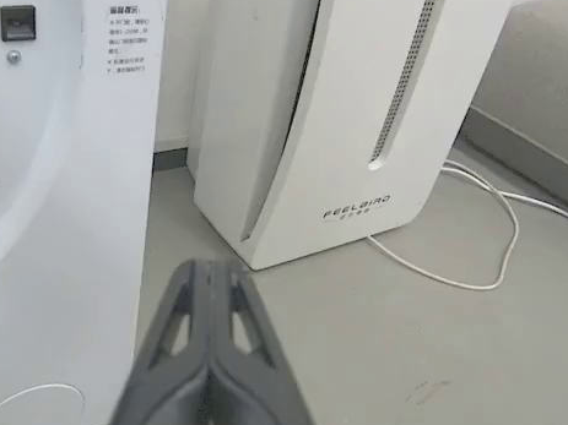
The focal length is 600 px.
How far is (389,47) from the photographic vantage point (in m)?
0.780

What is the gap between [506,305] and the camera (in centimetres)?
103.3

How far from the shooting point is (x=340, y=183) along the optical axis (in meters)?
0.886

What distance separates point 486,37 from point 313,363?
1.695 feet

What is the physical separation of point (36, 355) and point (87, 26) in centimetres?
29.3

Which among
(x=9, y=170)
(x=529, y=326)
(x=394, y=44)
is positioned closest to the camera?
(x=9, y=170)

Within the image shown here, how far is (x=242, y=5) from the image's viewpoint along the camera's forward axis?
2.760ft

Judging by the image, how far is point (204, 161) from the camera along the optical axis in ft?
3.259

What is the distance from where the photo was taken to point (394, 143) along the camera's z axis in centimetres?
90.6

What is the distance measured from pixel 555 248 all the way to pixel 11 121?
1082 millimetres

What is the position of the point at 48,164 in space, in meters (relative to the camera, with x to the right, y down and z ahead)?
(-0.171, -0.035, 0.421)

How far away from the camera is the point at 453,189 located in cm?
131.8

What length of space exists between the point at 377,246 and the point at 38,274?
28.69 inches

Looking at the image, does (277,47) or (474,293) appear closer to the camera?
(277,47)

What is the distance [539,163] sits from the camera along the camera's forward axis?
134.0cm

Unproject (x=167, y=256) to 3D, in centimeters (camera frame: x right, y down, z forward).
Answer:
(-18.8, 7.1, 93.8)

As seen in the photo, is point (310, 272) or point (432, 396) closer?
point (432, 396)

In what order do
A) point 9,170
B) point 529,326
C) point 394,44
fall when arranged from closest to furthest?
point 9,170 → point 394,44 → point 529,326

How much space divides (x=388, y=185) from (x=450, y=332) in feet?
0.812

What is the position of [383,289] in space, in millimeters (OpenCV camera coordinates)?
(158, 128, 1004)

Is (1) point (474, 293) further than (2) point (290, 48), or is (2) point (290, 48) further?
(1) point (474, 293)

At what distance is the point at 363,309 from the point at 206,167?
0.342m

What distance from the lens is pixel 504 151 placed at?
139.8 centimetres
